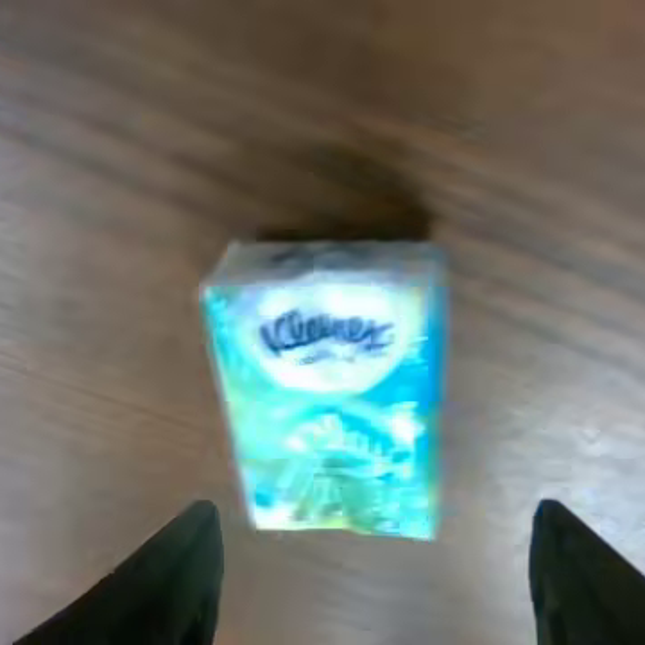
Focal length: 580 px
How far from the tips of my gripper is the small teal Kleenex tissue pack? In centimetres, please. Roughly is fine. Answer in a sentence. The small teal Kleenex tissue pack is 5 cm away.
